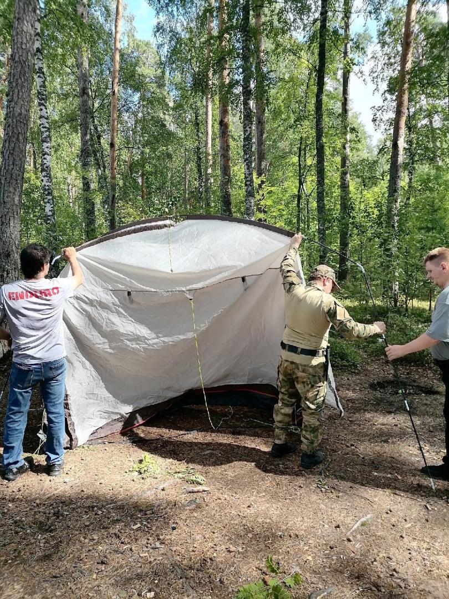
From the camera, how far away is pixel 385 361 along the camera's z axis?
22.0ft

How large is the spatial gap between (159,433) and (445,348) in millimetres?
2960

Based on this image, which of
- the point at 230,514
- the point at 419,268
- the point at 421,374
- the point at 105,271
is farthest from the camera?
the point at 419,268

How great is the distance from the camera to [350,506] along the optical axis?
292 centimetres

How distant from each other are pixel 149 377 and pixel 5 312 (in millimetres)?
1850

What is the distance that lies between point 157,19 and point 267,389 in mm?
12887

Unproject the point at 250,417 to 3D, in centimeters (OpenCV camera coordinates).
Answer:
(33, 146, 471)

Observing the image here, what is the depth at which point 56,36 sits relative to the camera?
8156 mm

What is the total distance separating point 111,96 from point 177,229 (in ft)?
36.0

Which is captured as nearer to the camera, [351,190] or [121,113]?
[351,190]

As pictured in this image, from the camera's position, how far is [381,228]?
7.97 m

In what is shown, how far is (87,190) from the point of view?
11.3 m

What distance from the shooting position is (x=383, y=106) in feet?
39.8

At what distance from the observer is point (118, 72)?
551 inches

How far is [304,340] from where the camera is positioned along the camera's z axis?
11.1 ft

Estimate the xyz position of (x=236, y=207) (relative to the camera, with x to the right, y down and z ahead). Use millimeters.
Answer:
(515, -3986, 16469)

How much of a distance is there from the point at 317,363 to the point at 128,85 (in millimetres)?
15660

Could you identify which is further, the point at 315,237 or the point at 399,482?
the point at 315,237

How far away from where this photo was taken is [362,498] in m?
3.03

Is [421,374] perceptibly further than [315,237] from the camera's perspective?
No

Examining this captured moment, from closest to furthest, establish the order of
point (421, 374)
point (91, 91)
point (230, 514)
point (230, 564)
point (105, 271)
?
point (230, 564) < point (230, 514) < point (105, 271) < point (421, 374) < point (91, 91)

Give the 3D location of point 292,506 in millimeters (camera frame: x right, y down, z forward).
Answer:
(523, 1581, 2912)

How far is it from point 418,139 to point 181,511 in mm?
13679
